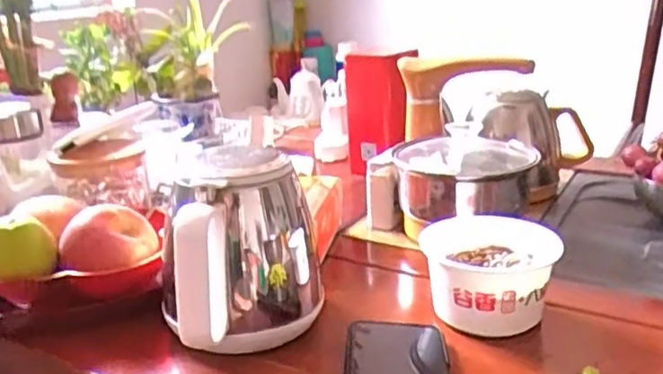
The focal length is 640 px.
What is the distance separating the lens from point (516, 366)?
505 millimetres

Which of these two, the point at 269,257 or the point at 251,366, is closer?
the point at 251,366

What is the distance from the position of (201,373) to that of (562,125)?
614mm

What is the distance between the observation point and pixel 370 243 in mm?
729

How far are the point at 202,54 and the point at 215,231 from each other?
2.091 feet

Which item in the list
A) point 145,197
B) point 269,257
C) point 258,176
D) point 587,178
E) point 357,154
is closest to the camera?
point 258,176

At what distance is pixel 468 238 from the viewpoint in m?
0.597

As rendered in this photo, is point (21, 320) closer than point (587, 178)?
Yes

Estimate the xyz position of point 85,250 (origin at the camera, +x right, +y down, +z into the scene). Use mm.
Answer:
(-204, 53, 529)

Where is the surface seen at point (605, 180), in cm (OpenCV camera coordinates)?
(39.4, -1.0, 91.8)

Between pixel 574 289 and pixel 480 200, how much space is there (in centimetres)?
14.2

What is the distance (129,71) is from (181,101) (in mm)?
100

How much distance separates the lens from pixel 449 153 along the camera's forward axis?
758 millimetres

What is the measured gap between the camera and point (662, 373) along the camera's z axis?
18.91 inches

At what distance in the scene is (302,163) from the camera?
726 mm

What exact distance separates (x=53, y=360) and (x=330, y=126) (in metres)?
0.686

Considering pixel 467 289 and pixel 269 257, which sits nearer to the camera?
pixel 467 289

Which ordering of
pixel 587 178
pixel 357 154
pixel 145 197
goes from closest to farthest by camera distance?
1. pixel 145 197
2. pixel 587 178
3. pixel 357 154

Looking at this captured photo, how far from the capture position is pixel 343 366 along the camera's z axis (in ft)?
1.594

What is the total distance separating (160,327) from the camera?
0.530 metres

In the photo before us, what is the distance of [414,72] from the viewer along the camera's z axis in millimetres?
780

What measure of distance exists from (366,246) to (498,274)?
0.243 metres

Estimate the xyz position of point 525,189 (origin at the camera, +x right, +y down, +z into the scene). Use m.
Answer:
(0.209, 0.002, 0.689)
